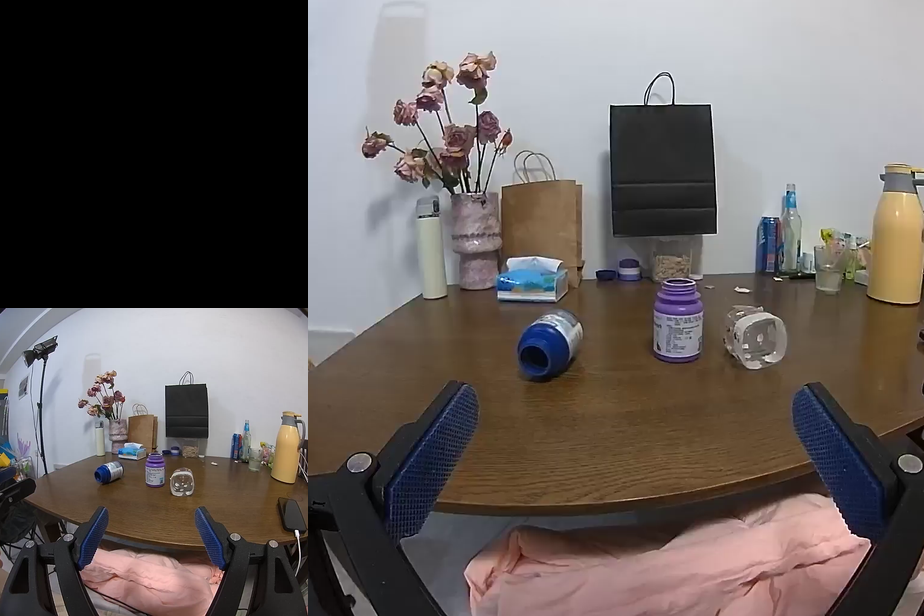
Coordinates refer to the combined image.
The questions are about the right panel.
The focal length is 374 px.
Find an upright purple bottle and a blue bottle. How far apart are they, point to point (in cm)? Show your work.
Upright purple bottle: pixel (678, 322), depth ≈ 44.7 cm
Blue bottle: pixel (549, 344), depth ≈ 40.1 cm
Gap across the image ≈ 14.7 cm
Depth gap = 44.7 - 40.1 = 4.6 cm
Total distance = √(gap across the image² + depth gap²) = √(14.7² + 4.6²) = 15.4 cm
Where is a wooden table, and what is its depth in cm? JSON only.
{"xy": [637, 436], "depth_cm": 30.9}
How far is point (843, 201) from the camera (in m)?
1.072
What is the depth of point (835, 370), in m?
0.412
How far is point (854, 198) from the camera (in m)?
1.076
